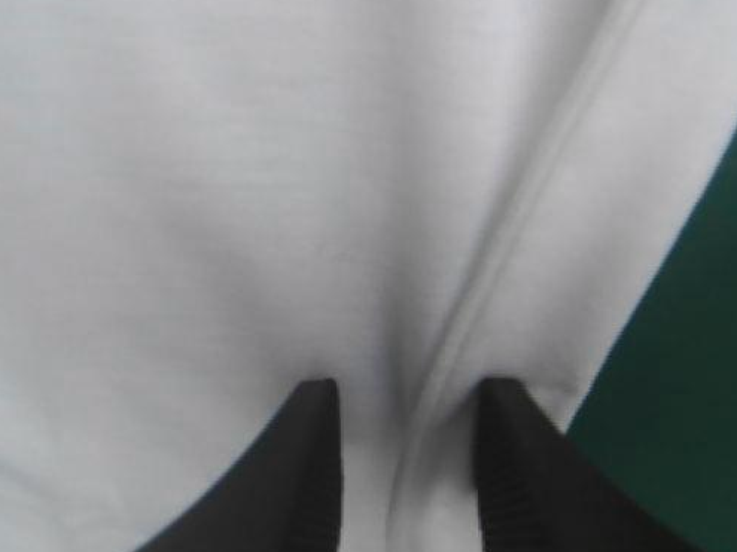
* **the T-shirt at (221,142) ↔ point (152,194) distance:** 16 mm
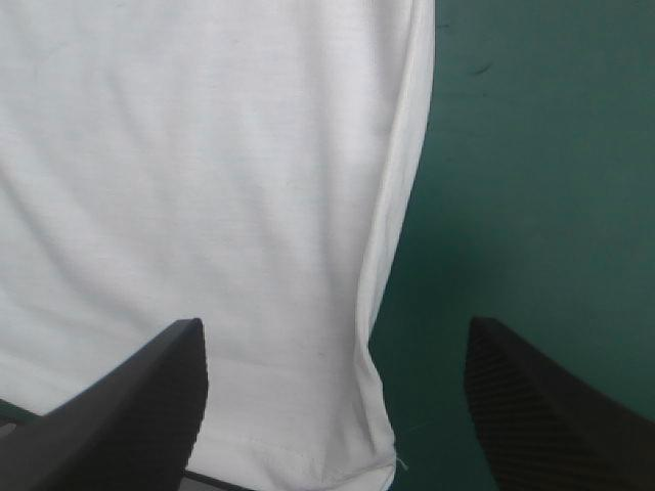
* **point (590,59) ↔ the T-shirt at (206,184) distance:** 166 mm
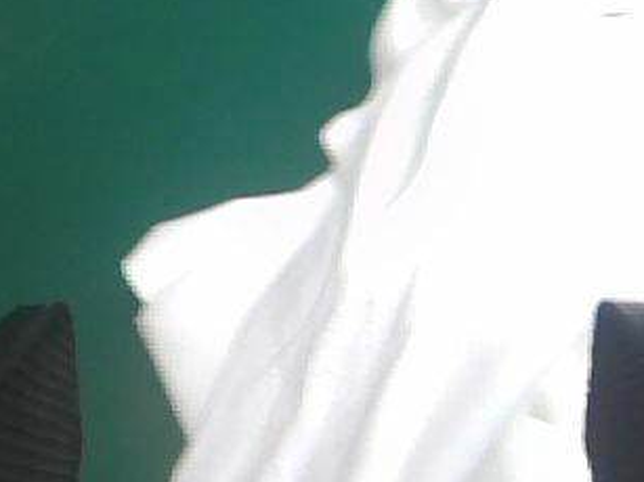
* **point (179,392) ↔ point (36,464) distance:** 244 mm
